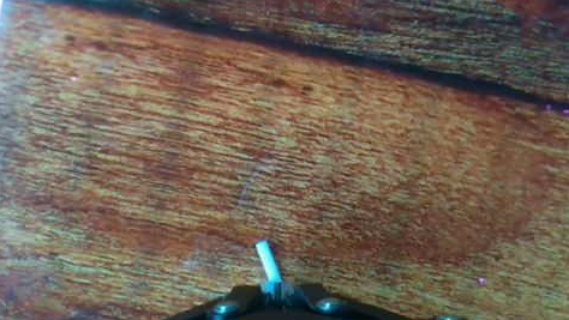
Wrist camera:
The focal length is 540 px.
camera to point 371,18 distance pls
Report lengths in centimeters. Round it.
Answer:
approximately 27 cm
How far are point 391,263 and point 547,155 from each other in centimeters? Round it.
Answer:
approximately 9 cm
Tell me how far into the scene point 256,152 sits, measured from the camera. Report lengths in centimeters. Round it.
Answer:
approximately 27 cm
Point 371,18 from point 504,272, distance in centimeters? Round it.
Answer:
approximately 14 cm
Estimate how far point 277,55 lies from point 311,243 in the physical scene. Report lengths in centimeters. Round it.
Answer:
approximately 9 cm
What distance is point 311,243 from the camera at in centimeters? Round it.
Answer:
approximately 27 cm
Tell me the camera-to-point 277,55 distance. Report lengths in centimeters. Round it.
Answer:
approximately 27 cm
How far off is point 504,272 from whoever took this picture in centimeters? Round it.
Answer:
approximately 27 cm
